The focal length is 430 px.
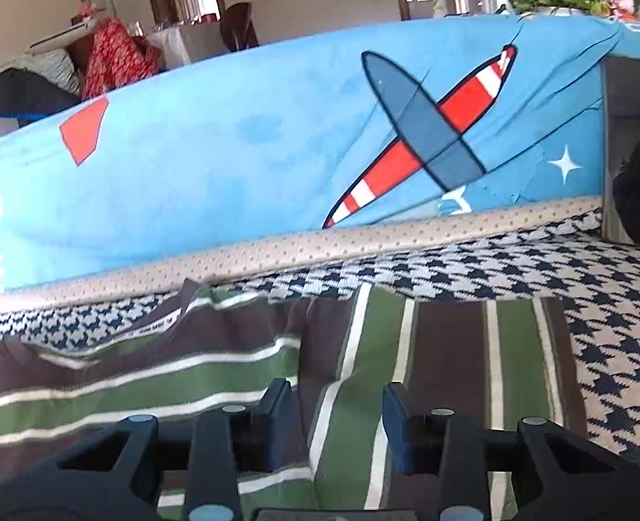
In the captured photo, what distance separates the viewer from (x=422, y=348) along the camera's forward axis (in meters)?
0.22

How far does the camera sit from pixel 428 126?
311 millimetres

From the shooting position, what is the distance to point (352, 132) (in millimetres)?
321

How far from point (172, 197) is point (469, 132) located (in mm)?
249

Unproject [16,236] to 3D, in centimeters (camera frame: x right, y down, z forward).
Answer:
(-32.9, -3.2, 37.7)

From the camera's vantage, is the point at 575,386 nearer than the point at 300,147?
Yes

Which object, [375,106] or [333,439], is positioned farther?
[375,106]

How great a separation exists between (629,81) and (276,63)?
292mm

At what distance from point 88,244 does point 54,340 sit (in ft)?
0.34

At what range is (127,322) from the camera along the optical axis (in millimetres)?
309

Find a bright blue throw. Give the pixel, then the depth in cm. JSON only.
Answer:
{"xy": [230, 150], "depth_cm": 33.5}

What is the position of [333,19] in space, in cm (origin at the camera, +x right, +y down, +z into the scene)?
(11.0, -228.0, 358.1)

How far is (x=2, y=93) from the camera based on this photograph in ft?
4.89

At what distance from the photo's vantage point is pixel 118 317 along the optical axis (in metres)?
0.32

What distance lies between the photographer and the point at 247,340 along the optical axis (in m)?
0.24

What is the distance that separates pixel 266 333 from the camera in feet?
0.80

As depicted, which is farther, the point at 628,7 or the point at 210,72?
the point at 628,7

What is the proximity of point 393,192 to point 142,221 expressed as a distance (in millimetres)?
218
